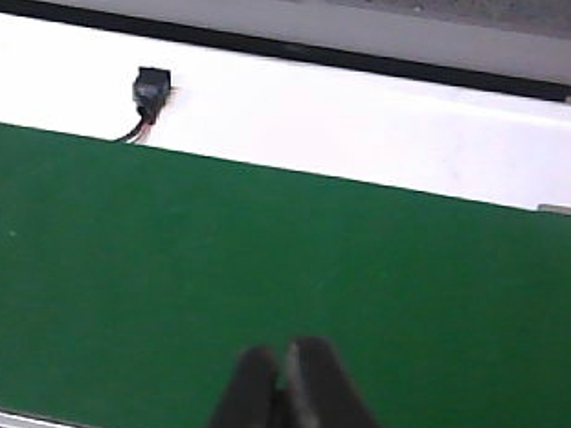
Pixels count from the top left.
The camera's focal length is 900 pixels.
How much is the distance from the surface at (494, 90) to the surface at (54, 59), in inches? 11.5
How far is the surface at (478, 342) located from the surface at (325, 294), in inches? 2.5
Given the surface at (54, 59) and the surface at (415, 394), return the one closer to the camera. surface at (415, 394)
